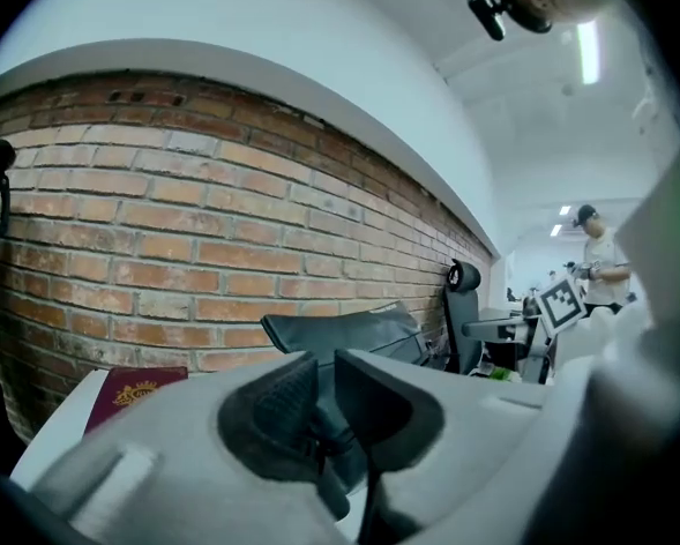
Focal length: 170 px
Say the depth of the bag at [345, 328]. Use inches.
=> 8.5
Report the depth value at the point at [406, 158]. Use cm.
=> 52.1
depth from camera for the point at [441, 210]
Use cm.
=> 88.7
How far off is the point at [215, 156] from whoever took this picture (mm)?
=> 281
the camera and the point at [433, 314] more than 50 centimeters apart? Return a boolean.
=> True
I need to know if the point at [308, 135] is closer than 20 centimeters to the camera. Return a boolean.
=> False
